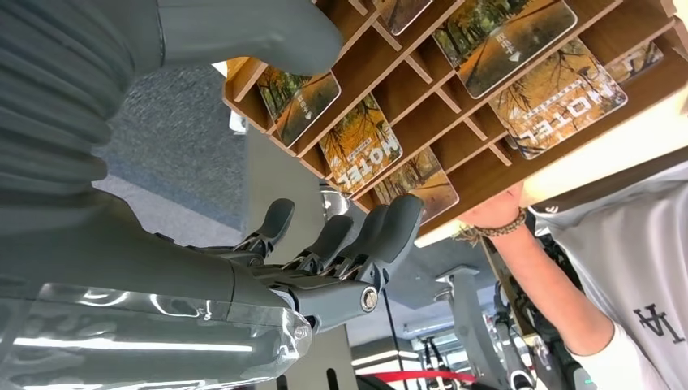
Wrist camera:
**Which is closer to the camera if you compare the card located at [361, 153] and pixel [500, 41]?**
Pixel [500, 41] is nearer.

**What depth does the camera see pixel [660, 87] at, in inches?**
Estimated at 6.5 inches.

